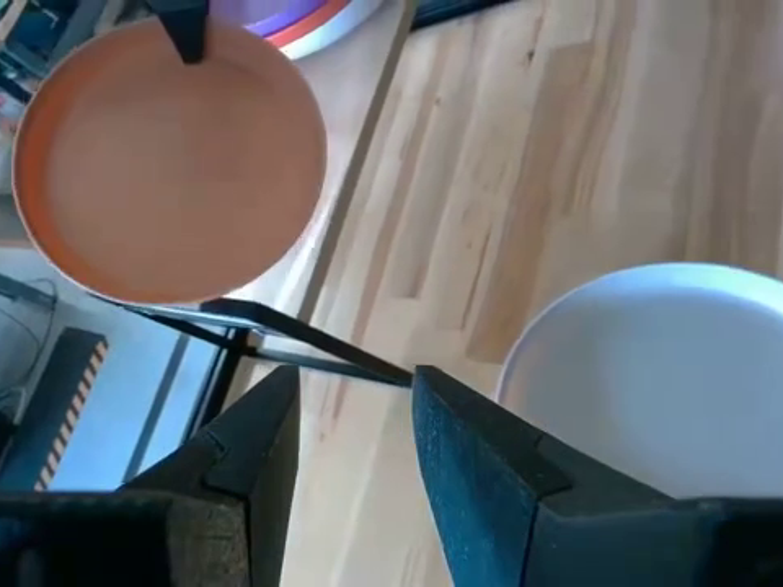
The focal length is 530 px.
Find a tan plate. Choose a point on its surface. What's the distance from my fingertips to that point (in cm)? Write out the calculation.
Where the fingertips would meet: at (363, 390), depth ~ 11.0 cm
Tan plate: at (172, 149), depth ~ 33.5 cm
Forward = object depth - fingertip depth = 33.5 - 11.0 = 22.5 cm
Right of the fingertips ~ -10.1 cm
Down from the fingertips ~ -11.3 cm
Distance = sqrt(forward**2 + right**2 + down**2) = sqrt(22.5**2 + (-10.1)**2 + (-11.3)**2) = 27.1 cm
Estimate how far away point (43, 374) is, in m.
2.709
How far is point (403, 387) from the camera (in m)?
0.414
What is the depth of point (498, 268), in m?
0.406
